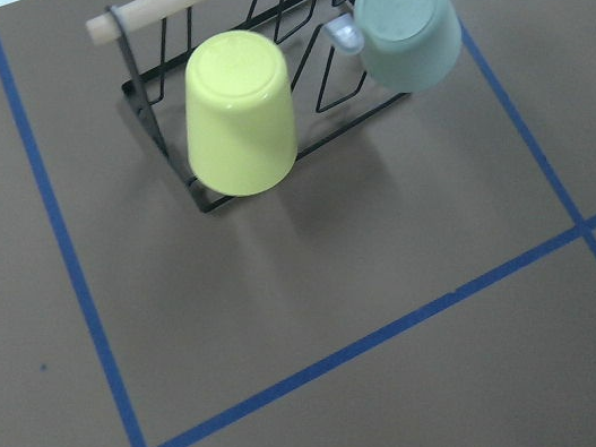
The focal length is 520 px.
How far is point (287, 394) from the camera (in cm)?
40.3
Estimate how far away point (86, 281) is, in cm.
41.5
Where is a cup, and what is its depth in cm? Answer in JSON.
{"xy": [241, 114], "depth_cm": 31.0}
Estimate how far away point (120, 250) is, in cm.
42.4
